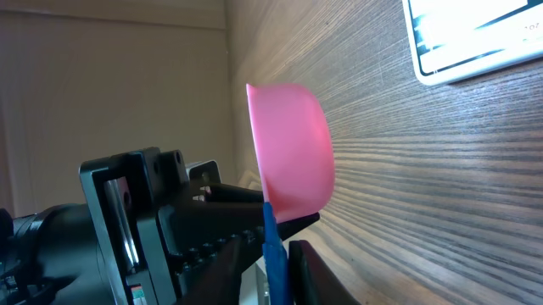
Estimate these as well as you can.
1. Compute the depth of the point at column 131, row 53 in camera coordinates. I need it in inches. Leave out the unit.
29.8
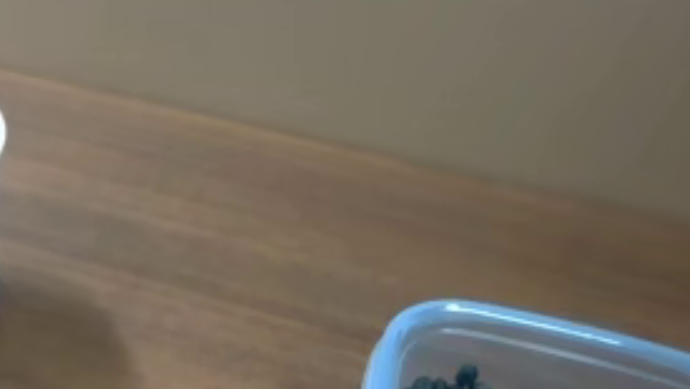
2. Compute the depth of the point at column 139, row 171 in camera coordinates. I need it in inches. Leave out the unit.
21.3
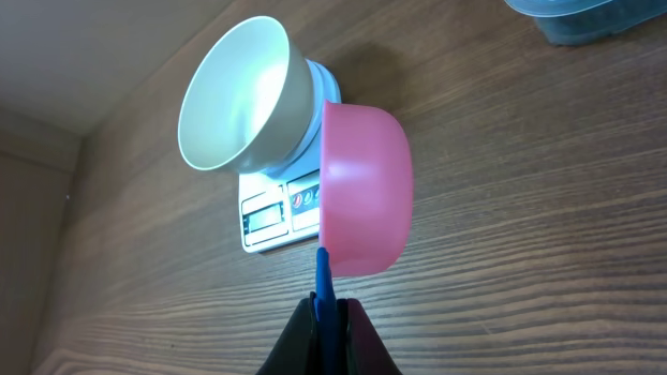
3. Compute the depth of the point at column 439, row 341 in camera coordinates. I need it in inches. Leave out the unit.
10.3
